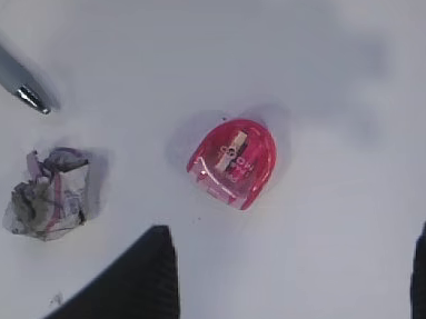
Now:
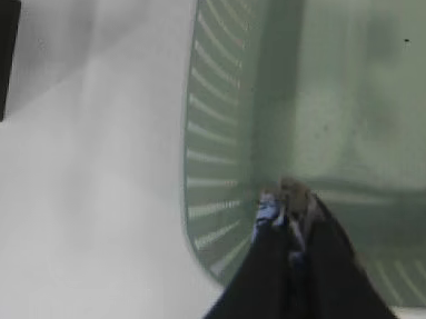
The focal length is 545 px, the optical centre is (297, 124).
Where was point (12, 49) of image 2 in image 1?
out of view
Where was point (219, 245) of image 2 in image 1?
out of view
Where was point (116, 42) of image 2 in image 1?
out of view
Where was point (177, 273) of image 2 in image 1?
out of view
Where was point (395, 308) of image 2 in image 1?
on the gripper
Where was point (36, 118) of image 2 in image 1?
out of view
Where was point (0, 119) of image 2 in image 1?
out of view
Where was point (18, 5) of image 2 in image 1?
out of view
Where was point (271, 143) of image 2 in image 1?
out of view
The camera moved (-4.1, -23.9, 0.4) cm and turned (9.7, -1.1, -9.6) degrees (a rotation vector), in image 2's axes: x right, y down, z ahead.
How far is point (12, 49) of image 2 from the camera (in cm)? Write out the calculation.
In image 1: out of view, so can't triangulate
Estimated depth ≈ 31.1 cm
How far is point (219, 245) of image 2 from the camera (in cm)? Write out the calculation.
In image 1: out of view, so can't triangulate
Estimated depth ≈ 23.4 cm
